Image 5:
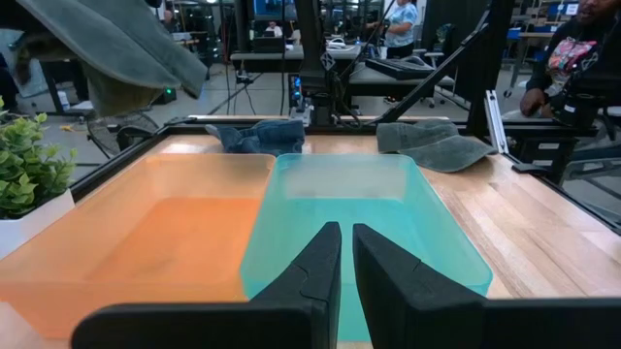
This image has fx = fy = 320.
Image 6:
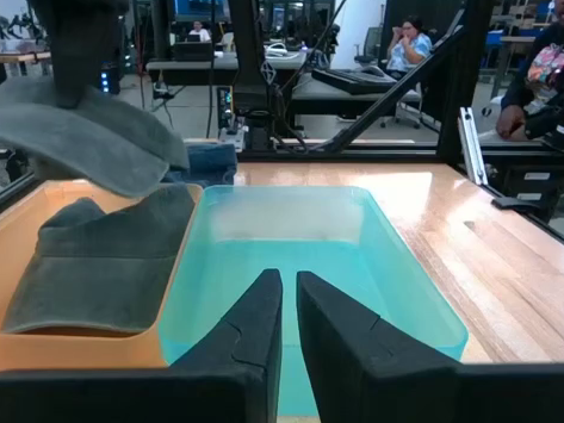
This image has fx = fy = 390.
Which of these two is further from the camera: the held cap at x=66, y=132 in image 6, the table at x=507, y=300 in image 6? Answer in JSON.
{"estimate": "table"}
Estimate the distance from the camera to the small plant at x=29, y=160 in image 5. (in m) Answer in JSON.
{"estimate_m": 0.303}
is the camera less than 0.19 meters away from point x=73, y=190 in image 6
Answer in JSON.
{"estimate": false}
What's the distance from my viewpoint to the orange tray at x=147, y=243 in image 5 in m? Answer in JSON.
{"estimate_m": 0.375}
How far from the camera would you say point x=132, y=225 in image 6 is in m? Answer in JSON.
{"estimate_m": 0.327}
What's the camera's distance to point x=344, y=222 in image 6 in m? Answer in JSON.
{"estimate_m": 0.470}
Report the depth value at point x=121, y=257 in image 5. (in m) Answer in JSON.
{"estimate_m": 0.352}
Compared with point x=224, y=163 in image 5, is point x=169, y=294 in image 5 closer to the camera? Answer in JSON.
{"estimate": true}
